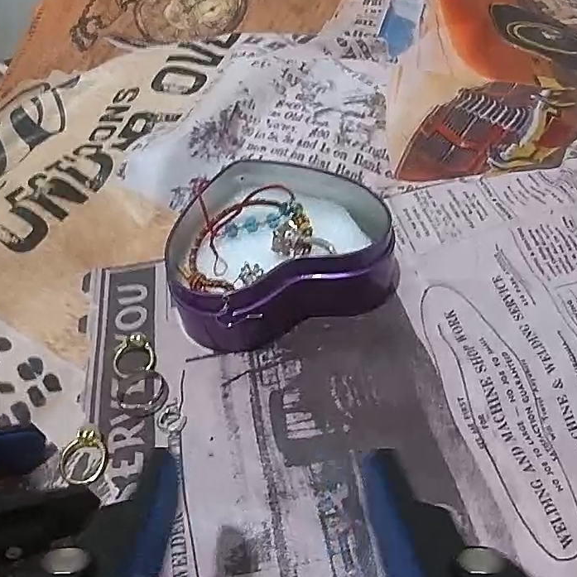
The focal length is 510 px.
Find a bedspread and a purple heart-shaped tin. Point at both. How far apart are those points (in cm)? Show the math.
Bedspread: at (573, 321), depth ≈ 19.6 cm
Purple heart-shaped tin: at (283, 296), depth ≈ 20.9 cm
Gap across the image ≈ 12.8 cm
Depth gap = 20.9 − 19.6 = 1.3 cm
Total distance = √(gap across the image² + depth gap²) = √(12.8² + 1.3²) = 12.9 cm
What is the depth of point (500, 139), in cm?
30.0
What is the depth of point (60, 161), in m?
0.315
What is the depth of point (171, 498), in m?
0.106
